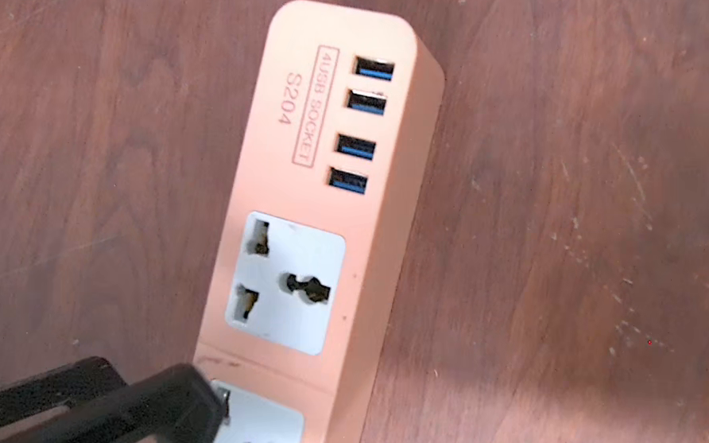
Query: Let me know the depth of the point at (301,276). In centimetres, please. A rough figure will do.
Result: The point at (301,276) sits about 16 cm away.
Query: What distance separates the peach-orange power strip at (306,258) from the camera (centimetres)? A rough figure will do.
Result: Depth: 16 cm.
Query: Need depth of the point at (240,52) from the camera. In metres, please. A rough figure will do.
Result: It's 0.22 m away.
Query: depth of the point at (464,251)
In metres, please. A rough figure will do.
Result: Maybe 0.17 m.
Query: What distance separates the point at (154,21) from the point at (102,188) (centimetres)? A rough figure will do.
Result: Close to 7 cm.
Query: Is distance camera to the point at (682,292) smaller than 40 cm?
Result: yes
